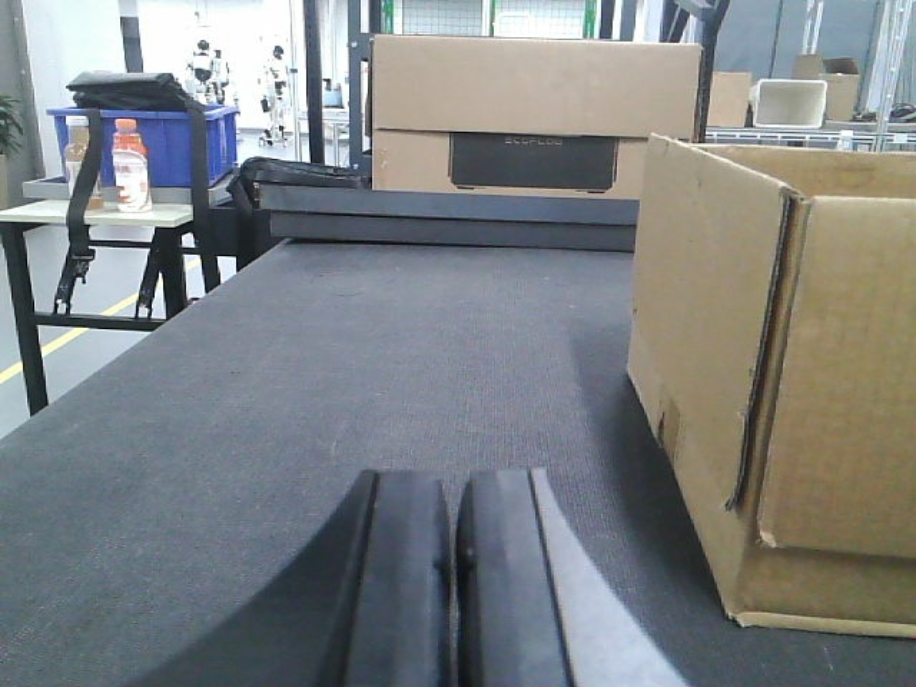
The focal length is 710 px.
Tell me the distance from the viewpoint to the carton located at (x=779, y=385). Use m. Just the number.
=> 0.278
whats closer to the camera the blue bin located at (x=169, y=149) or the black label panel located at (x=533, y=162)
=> black label panel
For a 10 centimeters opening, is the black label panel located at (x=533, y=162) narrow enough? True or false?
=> True.
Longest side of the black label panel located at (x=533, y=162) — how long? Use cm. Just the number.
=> 23.2
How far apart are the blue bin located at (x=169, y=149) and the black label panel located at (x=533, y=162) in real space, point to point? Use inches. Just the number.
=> 30.4
